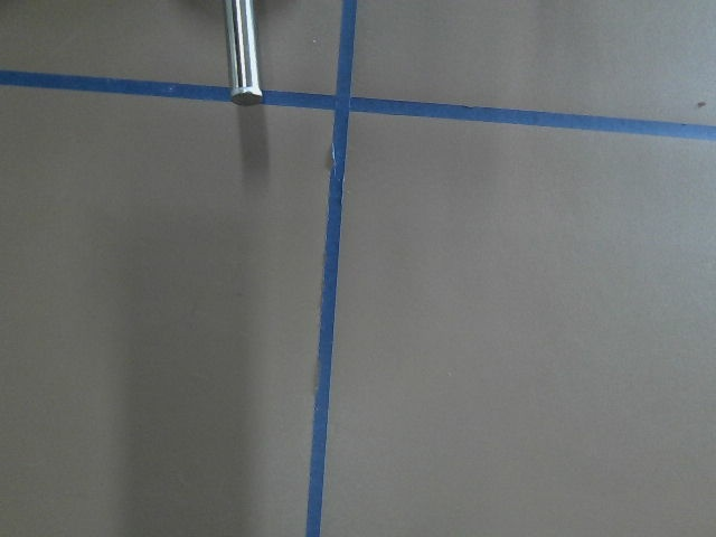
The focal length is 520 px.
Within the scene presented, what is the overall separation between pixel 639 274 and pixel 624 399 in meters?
0.091

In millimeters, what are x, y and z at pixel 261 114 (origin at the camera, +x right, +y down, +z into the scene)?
(-68, -106, 359)

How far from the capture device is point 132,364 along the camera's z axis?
358 millimetres

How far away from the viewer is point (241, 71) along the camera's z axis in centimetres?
30.1

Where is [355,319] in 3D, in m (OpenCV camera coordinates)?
(-0.003, 0.037, 0.364)

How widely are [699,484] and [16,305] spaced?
0.503 metres

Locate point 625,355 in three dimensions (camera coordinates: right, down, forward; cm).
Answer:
(19.3, 6.4, 37.4)

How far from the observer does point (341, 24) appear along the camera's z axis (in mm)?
361

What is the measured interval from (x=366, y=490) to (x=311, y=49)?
31.2 cm

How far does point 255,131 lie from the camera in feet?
1.179

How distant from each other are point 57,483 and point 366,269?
261 millimetres

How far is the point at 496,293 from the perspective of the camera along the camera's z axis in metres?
0.369

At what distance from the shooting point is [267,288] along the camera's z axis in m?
0.362

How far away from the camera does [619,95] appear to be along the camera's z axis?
14.60 inches

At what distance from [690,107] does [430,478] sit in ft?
1.071

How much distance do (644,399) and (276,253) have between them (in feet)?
0.936

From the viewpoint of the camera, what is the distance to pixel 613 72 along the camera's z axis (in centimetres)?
37.1

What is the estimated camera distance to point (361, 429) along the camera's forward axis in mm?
366
